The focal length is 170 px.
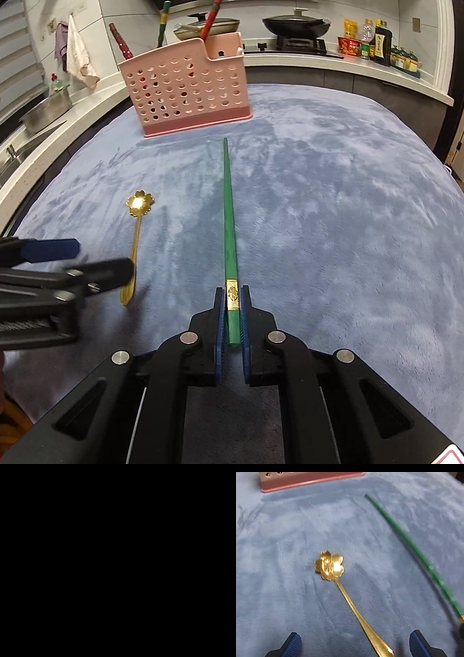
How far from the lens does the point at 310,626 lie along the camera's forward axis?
0.427 feet

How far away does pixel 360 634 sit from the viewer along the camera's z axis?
0.130 m

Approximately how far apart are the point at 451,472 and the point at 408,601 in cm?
116.2

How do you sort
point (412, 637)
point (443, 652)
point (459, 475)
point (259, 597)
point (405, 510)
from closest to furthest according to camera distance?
1. point (443, 652)
2. point (412, 637)
3. point (259, 597)
4. point (405, 510)
5. point (459, 475)

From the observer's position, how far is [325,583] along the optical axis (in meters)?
0.154

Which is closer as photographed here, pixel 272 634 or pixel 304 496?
pixel 272 634

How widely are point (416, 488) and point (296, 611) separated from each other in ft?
0.908

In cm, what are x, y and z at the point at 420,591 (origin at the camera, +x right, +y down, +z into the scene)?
(7.0, 2.5, 15.8)

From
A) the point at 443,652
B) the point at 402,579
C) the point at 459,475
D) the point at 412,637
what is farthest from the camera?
the point at 459,475

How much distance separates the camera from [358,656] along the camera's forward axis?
12.0cm

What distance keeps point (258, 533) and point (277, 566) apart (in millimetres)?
61

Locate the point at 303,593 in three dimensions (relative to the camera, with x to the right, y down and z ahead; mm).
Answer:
(-42, 25, 146)

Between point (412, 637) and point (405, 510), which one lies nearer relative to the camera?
point (412, 637)

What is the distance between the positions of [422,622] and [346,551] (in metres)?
0.103

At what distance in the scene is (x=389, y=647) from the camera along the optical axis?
0.123 meters

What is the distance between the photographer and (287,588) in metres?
0.147

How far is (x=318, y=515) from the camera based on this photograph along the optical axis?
20.5 centimetres

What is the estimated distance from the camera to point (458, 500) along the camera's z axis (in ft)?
0.907

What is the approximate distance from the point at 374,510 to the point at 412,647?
174 mm

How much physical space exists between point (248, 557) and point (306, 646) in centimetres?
11.4

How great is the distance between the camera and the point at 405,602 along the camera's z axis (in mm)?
150

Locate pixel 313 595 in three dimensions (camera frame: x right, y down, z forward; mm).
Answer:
(-32, 27, 146)

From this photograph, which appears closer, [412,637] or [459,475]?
[412,637]
